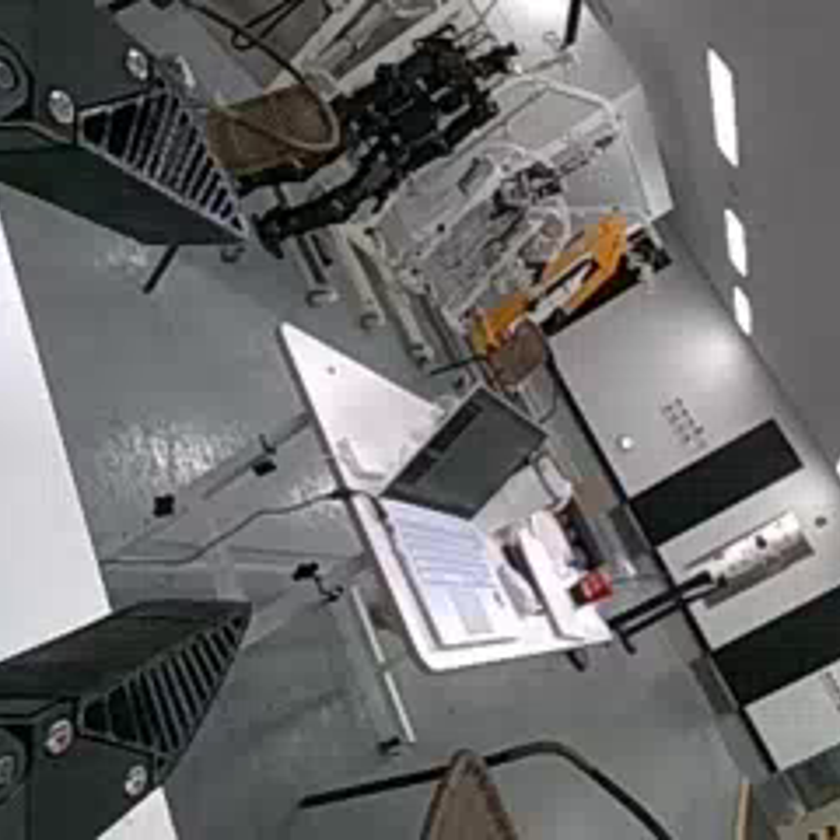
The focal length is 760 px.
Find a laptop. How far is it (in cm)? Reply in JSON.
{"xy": [488, 439], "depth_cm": 128.1}
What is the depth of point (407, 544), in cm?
113.2
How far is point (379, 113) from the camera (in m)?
3.12
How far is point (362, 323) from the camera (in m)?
4.10
